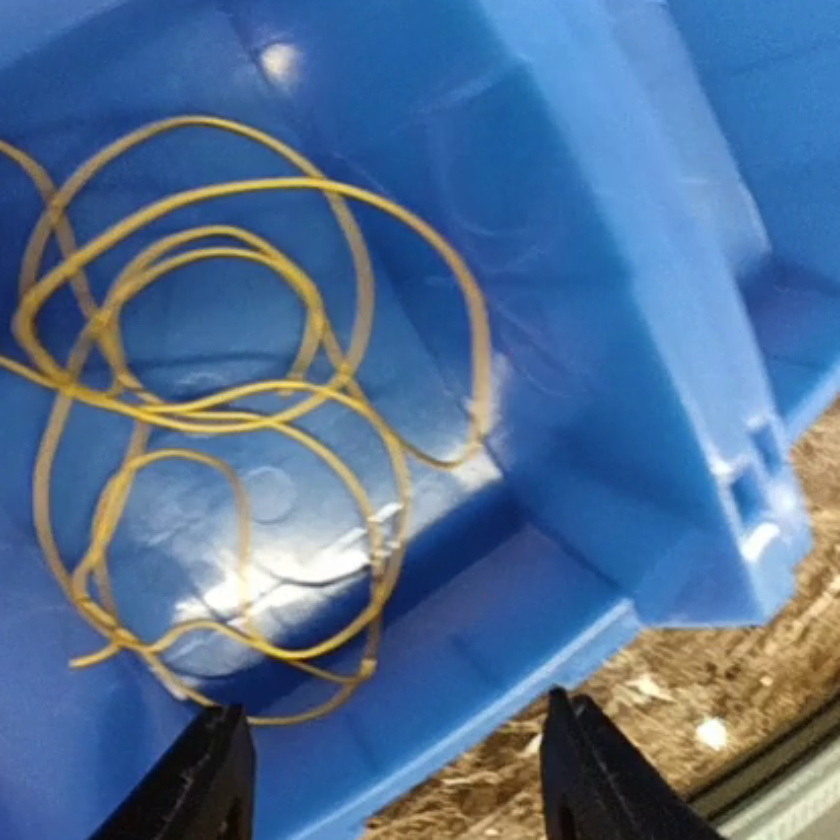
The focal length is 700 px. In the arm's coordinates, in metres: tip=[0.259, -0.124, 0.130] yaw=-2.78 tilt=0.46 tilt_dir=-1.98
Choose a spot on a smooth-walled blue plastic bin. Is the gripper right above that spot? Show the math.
Smooth-walled blue plastic bin: at (406, 27)
Where the gripper would land: (269, 520)
Error right in the picture ≈ 0.012 m
Error up in the picture ≈ 0.109 m
Picture right, in the arm's axes = (cos(yaw), sin(yaw)) = (cos(-2.78), sin(-2.78)) = (-0.935, -0.354)
Picture up, in the arm's axes = (-sin(yaw), cos(yaw)) = (0.354, -0.935)
Move = error right × picture right + error up × picture up = 0.012 × (-0.935, -0.354) + 0.109 × (0.354, -0.935) = (0.027, -0.106) m
Goal = tip + move = (0.259, -0.124) + (0.027, -0.106) = (0.286, -0.230) m
Length of the move = √(0.027² + (-0.106)²) = 0.109 m
Lined up (within 0.02 m)? 0.109 ≥ 0.02, so no
